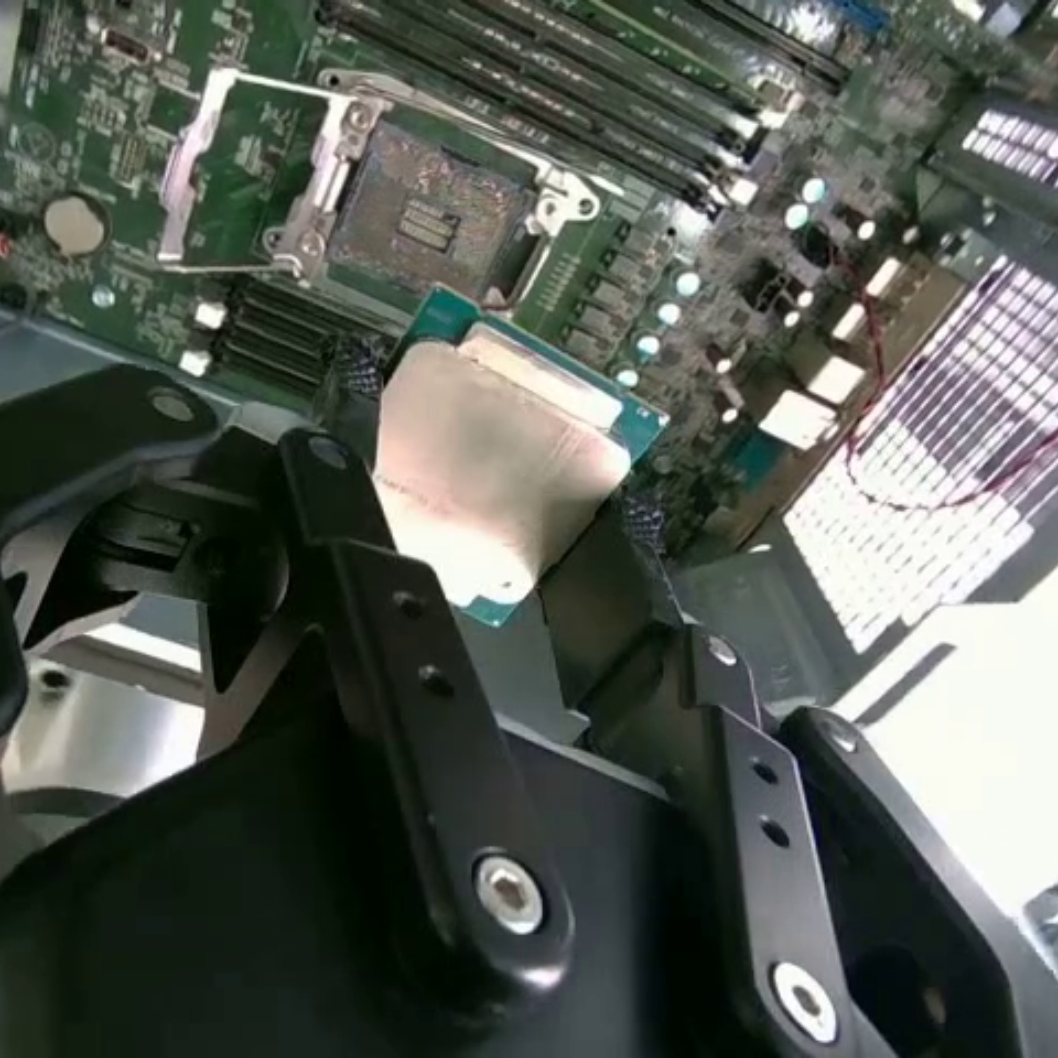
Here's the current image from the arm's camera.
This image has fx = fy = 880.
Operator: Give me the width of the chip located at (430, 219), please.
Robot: 0.055 metres.
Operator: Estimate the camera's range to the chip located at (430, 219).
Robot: 0.302 metres.
